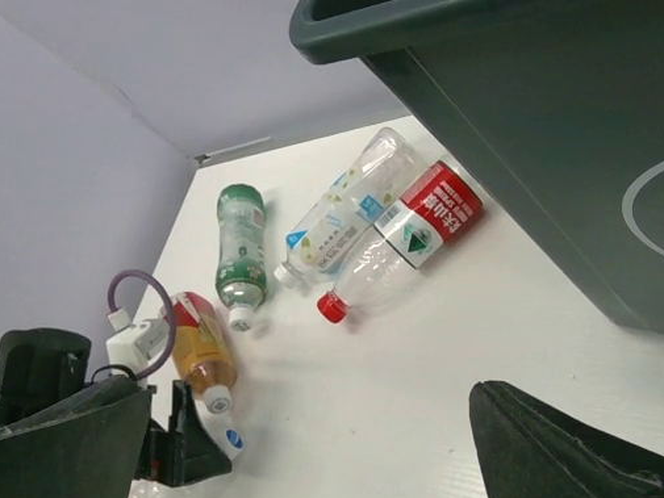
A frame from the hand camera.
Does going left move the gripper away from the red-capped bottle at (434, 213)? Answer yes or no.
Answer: yes
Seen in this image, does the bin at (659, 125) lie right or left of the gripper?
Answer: right
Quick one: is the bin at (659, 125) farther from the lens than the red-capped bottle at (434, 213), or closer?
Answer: closer
